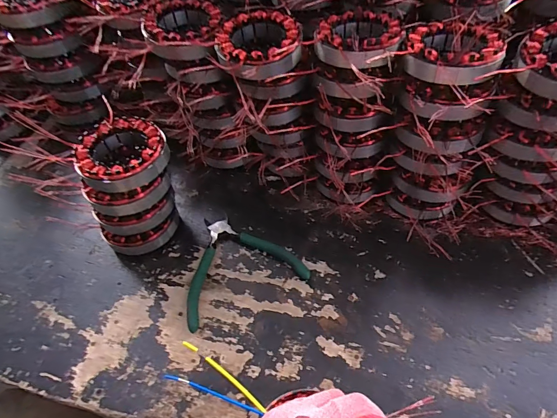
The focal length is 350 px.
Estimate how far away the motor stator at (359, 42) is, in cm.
34.0
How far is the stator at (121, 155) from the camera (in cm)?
36.2
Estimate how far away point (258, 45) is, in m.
0.345
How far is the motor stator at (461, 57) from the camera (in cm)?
31.9
